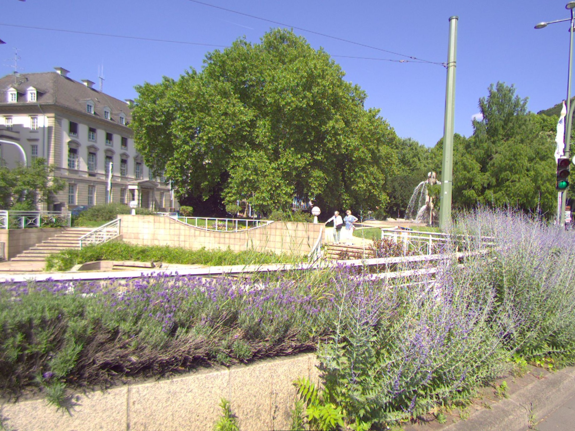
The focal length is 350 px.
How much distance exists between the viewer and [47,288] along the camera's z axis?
15148 mm

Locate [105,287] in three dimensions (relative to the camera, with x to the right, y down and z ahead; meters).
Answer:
(-8.97, 3.46, 18.02)

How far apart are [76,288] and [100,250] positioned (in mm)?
2338

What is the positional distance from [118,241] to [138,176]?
48.8 m

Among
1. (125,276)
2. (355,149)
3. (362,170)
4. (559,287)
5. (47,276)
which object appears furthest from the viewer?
(362,170)

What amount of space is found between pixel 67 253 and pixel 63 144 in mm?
40152

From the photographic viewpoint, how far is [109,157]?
190ft

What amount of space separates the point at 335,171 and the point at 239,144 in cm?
1061

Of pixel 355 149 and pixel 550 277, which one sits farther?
pixel 355 149

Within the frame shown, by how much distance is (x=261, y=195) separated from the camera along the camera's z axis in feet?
94.1

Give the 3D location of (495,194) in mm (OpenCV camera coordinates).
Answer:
(21620, -2044, 35694)

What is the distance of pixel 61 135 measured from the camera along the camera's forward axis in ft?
162

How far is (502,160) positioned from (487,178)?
7.81 feet

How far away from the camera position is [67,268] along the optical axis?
1626cm

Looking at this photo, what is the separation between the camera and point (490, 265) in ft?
12.6

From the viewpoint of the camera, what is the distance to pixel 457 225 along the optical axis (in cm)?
958

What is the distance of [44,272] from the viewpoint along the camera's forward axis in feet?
51.3

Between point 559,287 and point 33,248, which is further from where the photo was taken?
point 33,248

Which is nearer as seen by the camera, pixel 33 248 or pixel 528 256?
pixel 528 256

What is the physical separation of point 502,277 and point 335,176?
35.2 m

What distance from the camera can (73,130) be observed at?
2032 inches

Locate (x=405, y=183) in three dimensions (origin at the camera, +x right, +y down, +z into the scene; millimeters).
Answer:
(24721, -6368, 72792)

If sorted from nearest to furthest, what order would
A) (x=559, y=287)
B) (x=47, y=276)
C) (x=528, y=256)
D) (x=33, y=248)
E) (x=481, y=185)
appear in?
(x=528, y=256), (x=559, y=287), (x=47, y=276), (x=33, y=248), (x=481, y=185)
